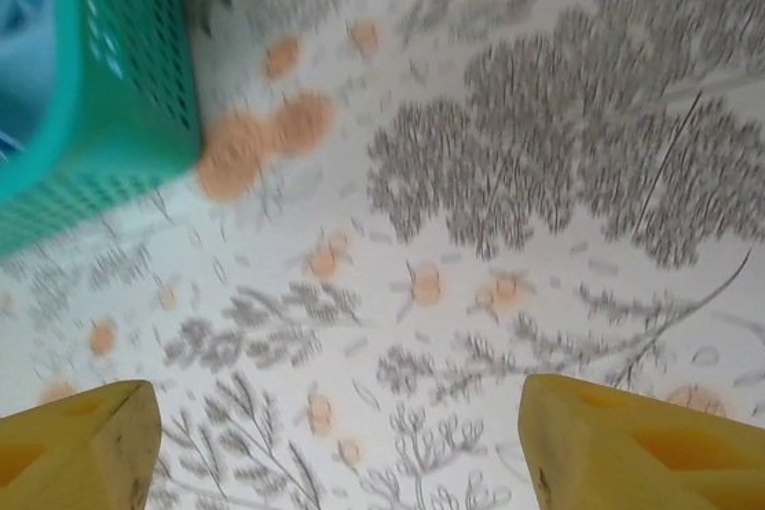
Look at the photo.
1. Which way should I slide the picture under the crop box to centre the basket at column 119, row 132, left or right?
right
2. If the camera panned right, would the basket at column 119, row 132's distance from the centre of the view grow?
yes
